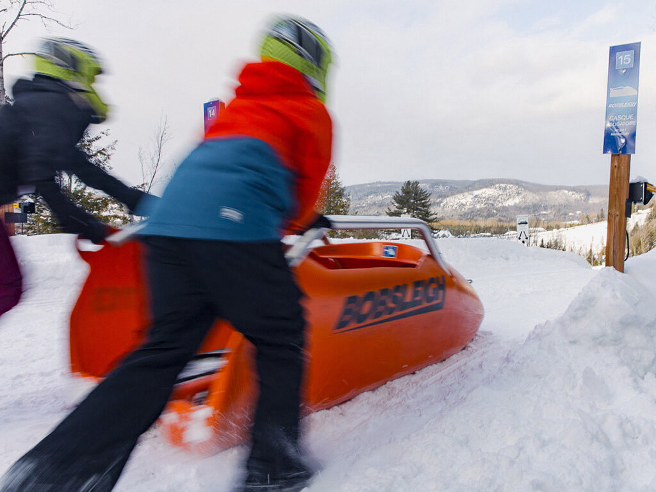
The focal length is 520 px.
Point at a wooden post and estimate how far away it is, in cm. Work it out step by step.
Pixel: (618, 211)
Endpoints: (615, 269), (621, 155)
Span in the image = √((621 - 615)² + (269 - 155)²) = 114 px
True span ≈ 104.4 cm
Depth = focal length × true span / span in the image = 520 × 104.4 / 114 = 476.2 cm
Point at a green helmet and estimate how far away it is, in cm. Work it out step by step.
Pixel: (300, 50)
Endpoints: (271, 22), (325, 75)
Span in the image = √((325 - 271)² + (75 - 22)²) = 76 px
True span ≈ 22.6 cm
Depth = focal length × true span / span in the image = 520 × 22.6 / 76 = 154.6 cm
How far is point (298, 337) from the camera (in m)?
1.483
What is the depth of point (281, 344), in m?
1.465
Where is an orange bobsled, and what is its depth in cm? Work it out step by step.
Pixel: (343, 318)
Endpoints: (73, 357), (476, 301)
Span in the image = √((476 - 73)² + (357 - 301)²) = 407 px
True span ≈ 152.3 cm
Depth = focal length × true span / span in the image = 520 × 152.3 / 407 = 194.6 cm
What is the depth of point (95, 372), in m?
1.984
